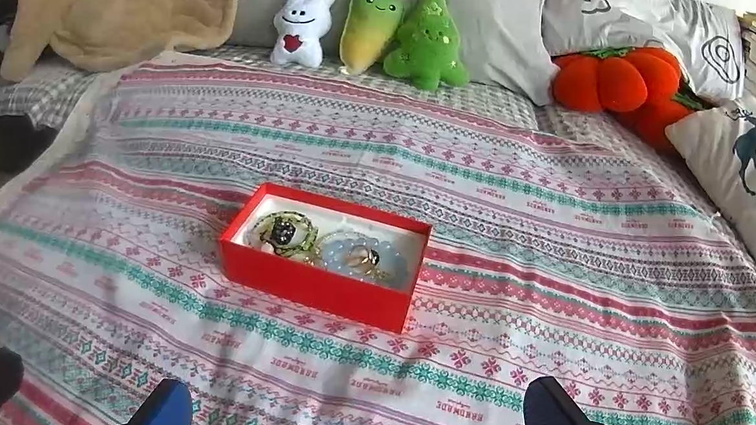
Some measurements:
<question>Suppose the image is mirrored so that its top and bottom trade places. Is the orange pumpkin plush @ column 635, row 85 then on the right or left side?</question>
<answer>Right.</answer>
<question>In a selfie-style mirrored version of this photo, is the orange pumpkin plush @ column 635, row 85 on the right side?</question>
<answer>No.</answer>
